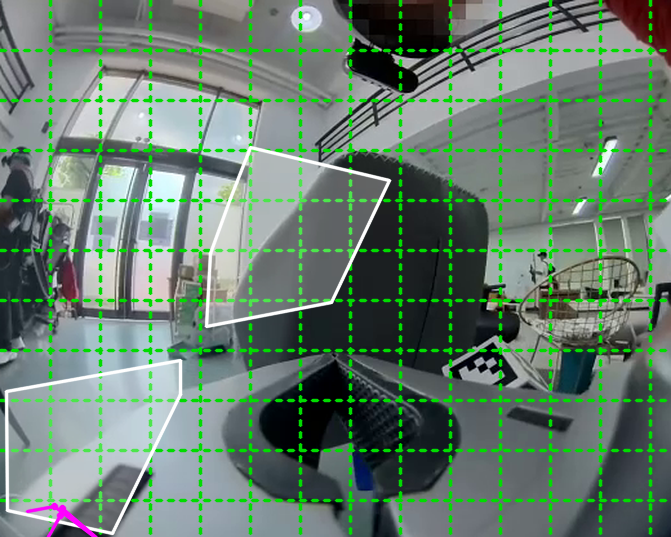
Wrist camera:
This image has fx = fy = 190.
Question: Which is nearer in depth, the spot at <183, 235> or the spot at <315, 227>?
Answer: The spot at <315, 227>.

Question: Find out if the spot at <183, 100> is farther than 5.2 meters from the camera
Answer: No.

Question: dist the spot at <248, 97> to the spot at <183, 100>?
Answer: 1.24 meters.

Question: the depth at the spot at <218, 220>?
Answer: 2.77 meters.

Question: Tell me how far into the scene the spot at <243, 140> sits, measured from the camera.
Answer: 2.93 meters.

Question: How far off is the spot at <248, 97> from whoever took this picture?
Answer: 2.85 meters.

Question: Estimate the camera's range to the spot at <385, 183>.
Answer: 0.18 meters.

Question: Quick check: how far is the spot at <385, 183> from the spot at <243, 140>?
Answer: 3.94 meters.

